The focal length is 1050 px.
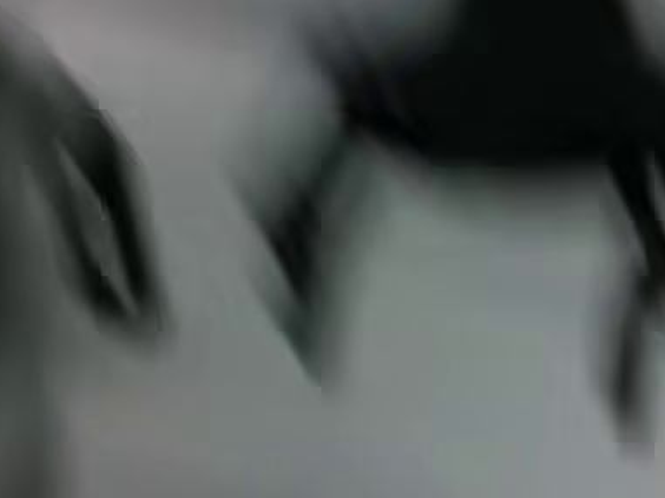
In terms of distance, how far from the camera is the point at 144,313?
0.498 metres

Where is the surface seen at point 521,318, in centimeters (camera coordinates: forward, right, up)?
(58.2, 10.4, -3.8)

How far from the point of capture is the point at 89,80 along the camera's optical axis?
0.745 meters

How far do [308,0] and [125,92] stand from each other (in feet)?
0.595

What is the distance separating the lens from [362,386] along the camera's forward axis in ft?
1.679

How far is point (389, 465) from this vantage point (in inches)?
18.39

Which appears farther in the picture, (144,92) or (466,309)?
(144,92)

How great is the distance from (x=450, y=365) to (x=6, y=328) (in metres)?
0.328

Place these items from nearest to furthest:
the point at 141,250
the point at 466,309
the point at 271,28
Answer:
the point at 141,250, the point at 466,309, the point at 271,28

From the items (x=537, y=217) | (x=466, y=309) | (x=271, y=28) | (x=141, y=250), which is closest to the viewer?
(x=141, y=250)

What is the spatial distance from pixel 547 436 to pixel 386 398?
3.08 inches

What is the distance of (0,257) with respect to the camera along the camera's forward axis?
0.238m

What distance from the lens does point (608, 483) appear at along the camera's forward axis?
480 millimetres

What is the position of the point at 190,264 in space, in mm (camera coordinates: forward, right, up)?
(577, -78, -9)

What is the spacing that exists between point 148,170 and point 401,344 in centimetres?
21.0

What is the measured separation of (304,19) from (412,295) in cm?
34.0

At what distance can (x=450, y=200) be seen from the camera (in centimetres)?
68.3

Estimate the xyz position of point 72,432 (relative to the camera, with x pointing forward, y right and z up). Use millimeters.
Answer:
(454, -113, -80)

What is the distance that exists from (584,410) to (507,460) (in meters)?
0.062

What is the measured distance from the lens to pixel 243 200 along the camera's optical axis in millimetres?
642

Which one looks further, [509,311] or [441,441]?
[509,311]

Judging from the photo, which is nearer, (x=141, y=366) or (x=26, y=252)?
(x=26, y=252)

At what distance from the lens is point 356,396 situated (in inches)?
19.83
